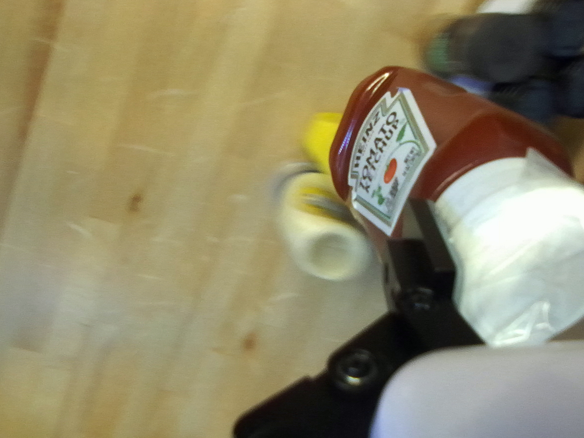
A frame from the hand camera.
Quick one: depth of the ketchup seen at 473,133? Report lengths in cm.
Estimated at 17.3 centimetres.
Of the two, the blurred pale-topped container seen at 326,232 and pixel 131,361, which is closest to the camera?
The blurred pale-topped container seen at 326,232 is nearer the lens.
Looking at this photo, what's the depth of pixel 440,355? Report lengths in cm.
Pixel 440,355 sits about 7.9 centimetres away.
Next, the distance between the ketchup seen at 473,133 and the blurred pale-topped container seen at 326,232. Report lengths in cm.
Somewhere around 16.0 centimetres.
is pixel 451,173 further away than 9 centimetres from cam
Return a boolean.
True
